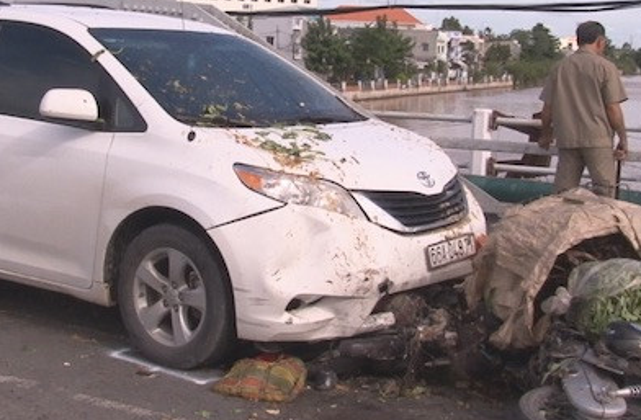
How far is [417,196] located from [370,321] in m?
0.69

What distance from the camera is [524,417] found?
169 inches

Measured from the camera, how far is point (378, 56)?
52.7 m

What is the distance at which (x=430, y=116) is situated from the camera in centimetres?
992

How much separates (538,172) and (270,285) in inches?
198

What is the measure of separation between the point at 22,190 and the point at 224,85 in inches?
49.3

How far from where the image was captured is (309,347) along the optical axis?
5.48 metres

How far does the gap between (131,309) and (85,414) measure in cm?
84

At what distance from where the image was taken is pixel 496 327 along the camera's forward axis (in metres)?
5.33

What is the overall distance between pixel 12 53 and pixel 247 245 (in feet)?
7.03

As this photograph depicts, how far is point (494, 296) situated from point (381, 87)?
80.7 feet

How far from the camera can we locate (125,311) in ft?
18.2

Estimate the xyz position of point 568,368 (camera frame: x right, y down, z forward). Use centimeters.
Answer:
(101, 65, 443)

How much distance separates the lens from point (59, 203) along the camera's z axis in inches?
223

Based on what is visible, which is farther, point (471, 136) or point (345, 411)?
point (471, 136)

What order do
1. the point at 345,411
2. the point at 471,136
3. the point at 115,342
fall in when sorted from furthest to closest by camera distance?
the point at 471,136 → the point at 115,342 → the point at 345,411

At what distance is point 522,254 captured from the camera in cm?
530

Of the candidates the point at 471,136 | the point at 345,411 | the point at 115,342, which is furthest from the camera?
the point at 471,136

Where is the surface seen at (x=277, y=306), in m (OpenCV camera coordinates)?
(-0.20, 0.45, 4.98)

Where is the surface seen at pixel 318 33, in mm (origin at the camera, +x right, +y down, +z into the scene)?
(-138, -9727, 59134)

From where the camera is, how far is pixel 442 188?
5665mm

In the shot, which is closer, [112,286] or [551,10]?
[112,286]

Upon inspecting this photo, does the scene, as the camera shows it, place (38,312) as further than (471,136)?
No
